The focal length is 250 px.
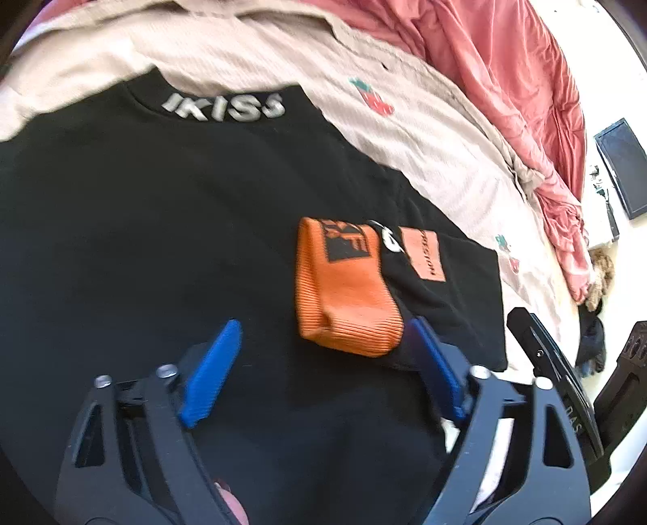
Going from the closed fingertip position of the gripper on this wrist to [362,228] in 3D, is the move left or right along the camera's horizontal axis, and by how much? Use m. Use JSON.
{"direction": "right", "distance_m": 0.027}

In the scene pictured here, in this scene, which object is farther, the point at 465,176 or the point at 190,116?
the point at 465,176

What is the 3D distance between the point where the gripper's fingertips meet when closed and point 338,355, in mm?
27

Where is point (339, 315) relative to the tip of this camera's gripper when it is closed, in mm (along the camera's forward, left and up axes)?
(3, -9, 4)

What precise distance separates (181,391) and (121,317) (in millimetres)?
64

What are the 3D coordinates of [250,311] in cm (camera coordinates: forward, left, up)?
(12.6, 3.8, -2.8)

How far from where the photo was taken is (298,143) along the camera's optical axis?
172 mm

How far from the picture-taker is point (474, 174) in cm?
32.9

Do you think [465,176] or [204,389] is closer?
[204,389]

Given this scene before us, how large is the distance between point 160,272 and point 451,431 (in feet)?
0.87

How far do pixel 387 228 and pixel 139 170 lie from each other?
0.18m

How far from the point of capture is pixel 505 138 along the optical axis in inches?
16.41

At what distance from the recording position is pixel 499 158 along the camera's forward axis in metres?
0.42

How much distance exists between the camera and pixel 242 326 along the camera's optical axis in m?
0.12

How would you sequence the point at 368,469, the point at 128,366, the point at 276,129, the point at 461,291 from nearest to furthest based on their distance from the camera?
1. the point at 128,366
2. the point at 368,469
3. the point at 276,129
4. the point at 461,291

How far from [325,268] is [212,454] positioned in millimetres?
126

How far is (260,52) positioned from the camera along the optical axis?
7.73 inches

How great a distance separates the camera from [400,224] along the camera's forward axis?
0.658 feet

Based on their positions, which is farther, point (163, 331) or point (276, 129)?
point (276, 129)

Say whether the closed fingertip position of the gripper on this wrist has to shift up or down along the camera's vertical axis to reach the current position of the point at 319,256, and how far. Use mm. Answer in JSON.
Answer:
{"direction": "up", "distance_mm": 36}

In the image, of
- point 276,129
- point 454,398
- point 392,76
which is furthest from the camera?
point 392,76

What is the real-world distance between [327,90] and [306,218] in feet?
0.54

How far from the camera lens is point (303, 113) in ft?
0.58

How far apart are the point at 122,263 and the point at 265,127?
0.13 metres

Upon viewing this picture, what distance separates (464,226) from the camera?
263mm

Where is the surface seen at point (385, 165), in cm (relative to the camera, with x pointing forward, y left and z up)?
(22.0, -6.0, 8.8)

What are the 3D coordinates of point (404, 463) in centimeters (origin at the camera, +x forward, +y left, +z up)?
(13.3, -6.2, -15.5)
